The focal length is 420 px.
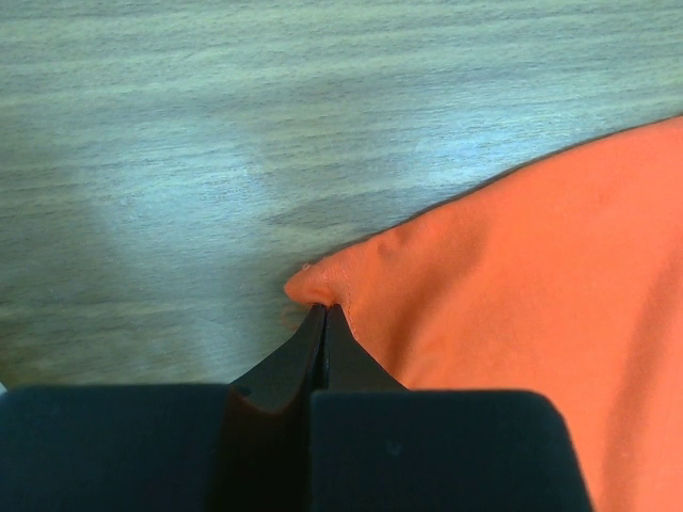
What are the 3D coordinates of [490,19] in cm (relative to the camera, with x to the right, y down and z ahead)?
(4.9, -8.2, 14.0)

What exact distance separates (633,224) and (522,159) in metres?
0.05

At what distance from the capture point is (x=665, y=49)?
14.9 centimetres

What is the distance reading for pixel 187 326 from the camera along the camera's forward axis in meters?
0.15

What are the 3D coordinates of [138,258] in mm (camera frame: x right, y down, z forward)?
(-72, -1, 145)

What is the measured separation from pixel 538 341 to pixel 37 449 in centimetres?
17.0

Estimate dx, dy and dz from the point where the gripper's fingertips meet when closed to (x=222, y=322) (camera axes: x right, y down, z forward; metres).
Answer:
(-0.039, 0.006, 0.004)

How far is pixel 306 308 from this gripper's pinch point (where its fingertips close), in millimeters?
10

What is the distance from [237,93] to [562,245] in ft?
0.43

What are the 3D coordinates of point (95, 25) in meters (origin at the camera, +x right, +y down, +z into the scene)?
(-0.077, -0.074, 0.128)

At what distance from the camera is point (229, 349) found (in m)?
0.16

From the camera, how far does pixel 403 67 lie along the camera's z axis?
0.461ft

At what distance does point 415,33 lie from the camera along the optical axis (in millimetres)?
139

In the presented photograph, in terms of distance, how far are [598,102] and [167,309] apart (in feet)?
0.57

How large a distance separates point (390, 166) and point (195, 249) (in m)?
0.07

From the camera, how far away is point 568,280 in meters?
0.16

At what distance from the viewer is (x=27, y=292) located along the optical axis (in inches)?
5.65

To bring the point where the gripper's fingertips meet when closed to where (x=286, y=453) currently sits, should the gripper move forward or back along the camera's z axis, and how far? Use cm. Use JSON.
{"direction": "back", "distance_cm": 9.7}

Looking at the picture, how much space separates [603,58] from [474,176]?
6.1cm

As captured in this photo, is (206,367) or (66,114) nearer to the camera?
(66,114)

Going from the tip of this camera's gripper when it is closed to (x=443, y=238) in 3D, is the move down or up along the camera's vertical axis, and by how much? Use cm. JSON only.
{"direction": "up", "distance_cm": 2.5}

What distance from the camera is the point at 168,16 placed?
5.11 inches

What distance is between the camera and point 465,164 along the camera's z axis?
15.0 cm
